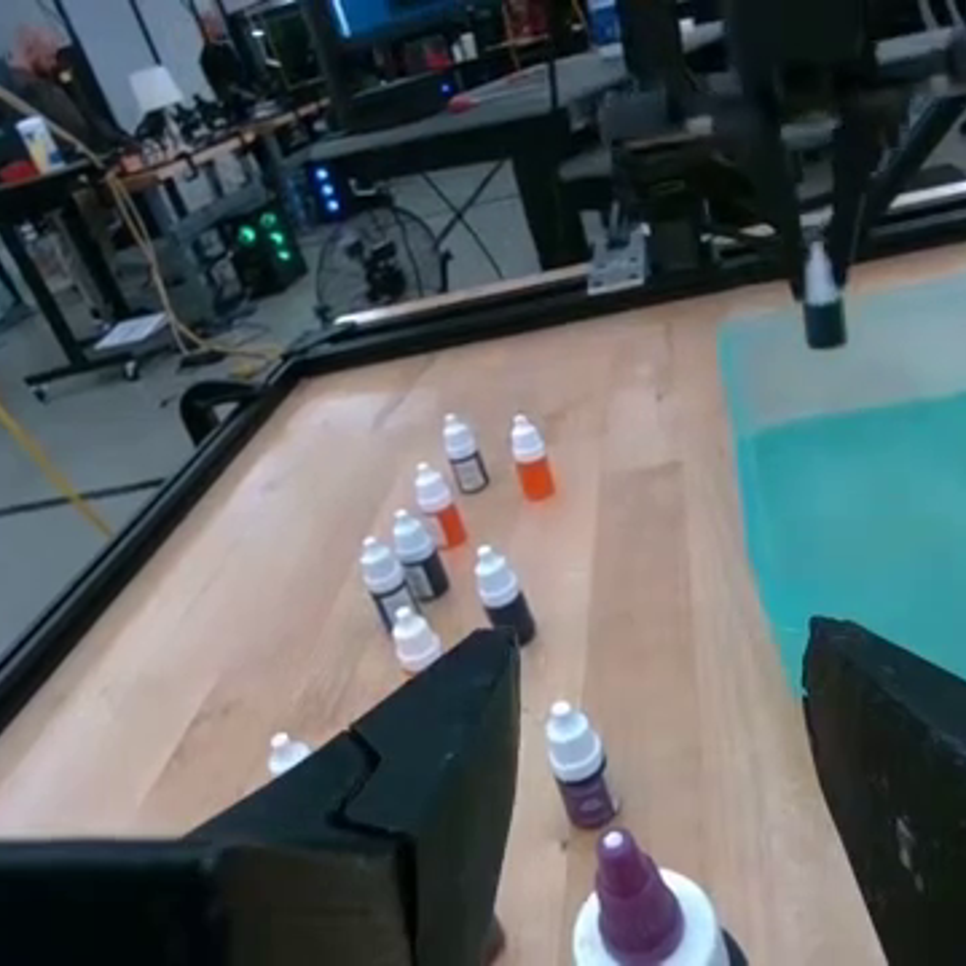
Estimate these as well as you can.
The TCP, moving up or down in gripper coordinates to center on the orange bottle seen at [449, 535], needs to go 132 millimetres down.
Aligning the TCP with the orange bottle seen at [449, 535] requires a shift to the left.
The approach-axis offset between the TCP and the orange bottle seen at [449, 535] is 349 millimetres.
